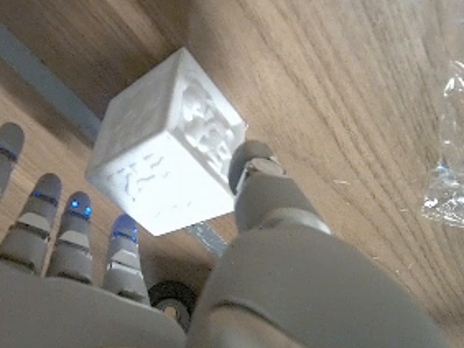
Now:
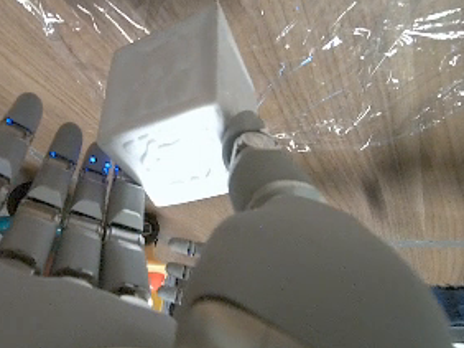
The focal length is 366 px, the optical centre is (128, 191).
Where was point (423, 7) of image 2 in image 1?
out of view
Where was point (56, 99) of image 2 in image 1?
[314, 117]
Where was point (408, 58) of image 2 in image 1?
out of view
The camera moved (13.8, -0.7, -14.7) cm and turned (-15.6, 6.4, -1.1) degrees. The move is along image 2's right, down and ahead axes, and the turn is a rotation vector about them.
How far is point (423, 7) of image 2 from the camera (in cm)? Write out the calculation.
Match in image 1: out of view, so can't triangulate
Depth by eye ≈ 18.7 cm
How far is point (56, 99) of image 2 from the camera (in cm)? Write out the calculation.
Match in image 1: (314, 117)
Lens distortion: small, but non-square pixels can throw off triangulation
Depth by eye ≈ 32.5 cm
